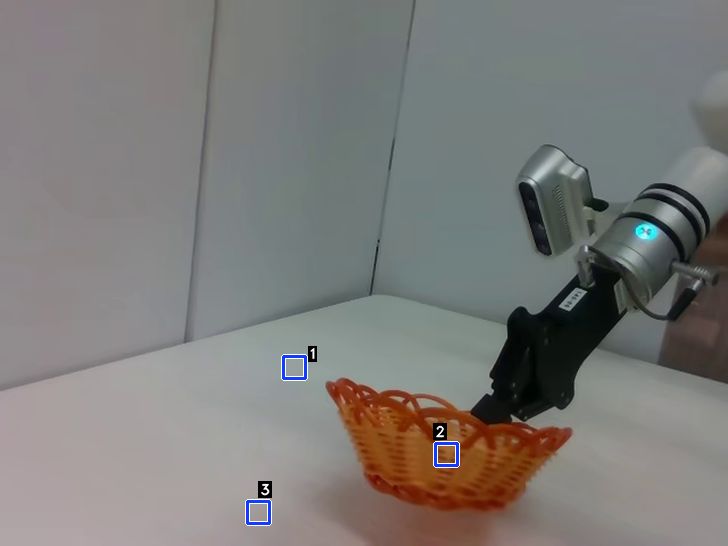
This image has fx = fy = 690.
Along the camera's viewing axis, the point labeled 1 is 64 cm out.
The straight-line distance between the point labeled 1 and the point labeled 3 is 25 cm.
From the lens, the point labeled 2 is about 36 cm away.
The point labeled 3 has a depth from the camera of 40 cm.
